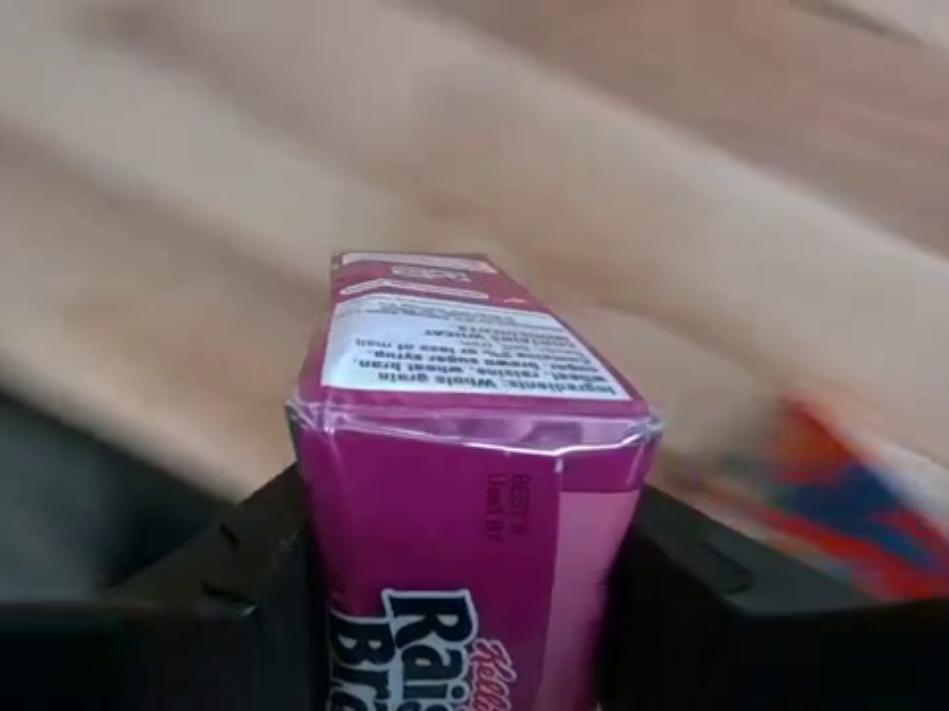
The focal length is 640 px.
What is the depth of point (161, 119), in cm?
21.8
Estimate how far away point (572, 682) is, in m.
0.076
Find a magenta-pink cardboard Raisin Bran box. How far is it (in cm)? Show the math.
Position in the image: (459, 465)
Endpoints: (305, 481), (643, 481)
Size in pixels = 643 - 305 = 338 px
Physical size ≈ 3.8 cm
Depth = focal length × physical size / size in pixels = 640 × 3.8 / 338 = 7.2 cm
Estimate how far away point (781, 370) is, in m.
0.197
